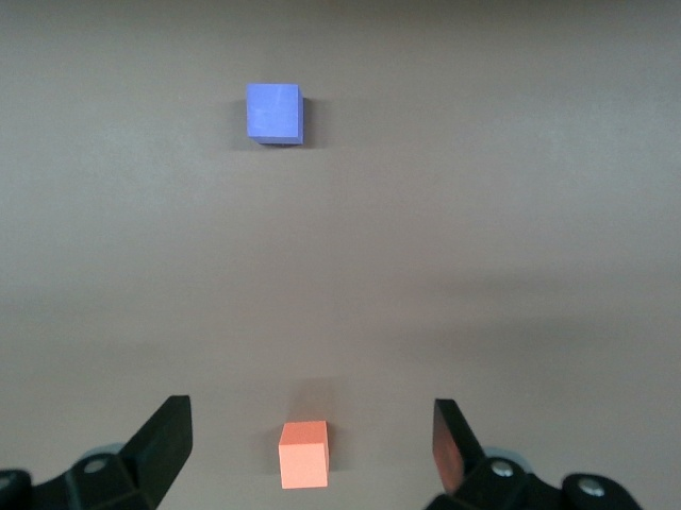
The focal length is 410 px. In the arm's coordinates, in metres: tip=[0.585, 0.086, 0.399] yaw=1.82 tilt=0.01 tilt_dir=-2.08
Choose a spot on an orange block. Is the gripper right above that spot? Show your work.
Orange block: at (303, 443)
Spot straight below the gripper: (334, 268)
Error right in the picture ≈ -0.042 m
Error up in the picture ≈ -0.228 m
Picture right, in the arm's axes = (cos(yaw), sin(yaw)) = (cos(1.82), sin(1.82)) = (-0.247, 0.969)
Picture up, in the arm's axes = (-sin(yaw), cos(yaw)) = (-0.969, -0.247)
Move = error right · picture right + error up · picture up = -0.042 · (-0.247, 0.969) + (-0.228) · (-0.969, -0.247) = (0.231, 0.016) m
Target = tip + move = (0.585, 0.086) + (0.231, 0.016) = (0.816, 0.102) m
Distance to move = √(0.231² + 0.016²) = 0.232 m
Lined up (within 0.02 m)? 0.232 ≥ 0.02, so no
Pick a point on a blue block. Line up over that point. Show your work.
Blue block: at (272, 103)
Spot straight below the gripper: (334, 268)
Error right in the picture ≈ -0.067 m
Error up in the picture ≈ 0.202 m
Picture right, in the arm's axes = (cos(yaw), sin(yaw)) = (cos(1.82), sin(1.82)) = (-0.247, 0.969)
Picture up, in the arm's axes = (-sin(yaw), cos(yaw)) = (-0.969, -0.247)
Move = error right · picture right + error up · picture up = -0.067 · (-0.247, 0.969) + 0.202 · (-0.969, -0.247) = (-0.179, -0.115) m
Target = tip + move = (0.585, 0.086) + (-0.179, -0.115) = (0.406, -0.029) m
Distance to move = √((-0.179)² + (-0.115)²) = 0.213 m
Lined up to begin with (within 0.02 m)? 0.213 ≥ 0.02, so no
